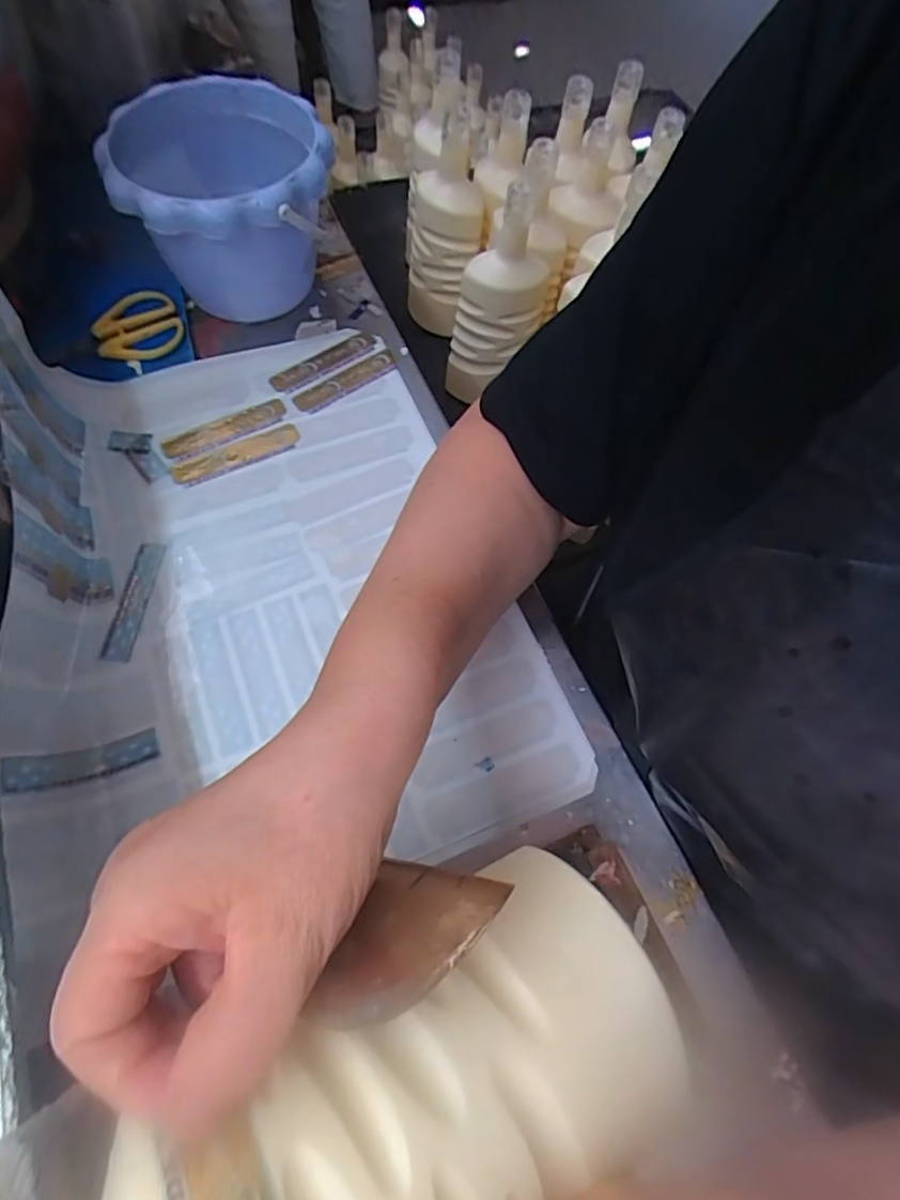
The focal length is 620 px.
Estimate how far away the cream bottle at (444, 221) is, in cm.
78.5
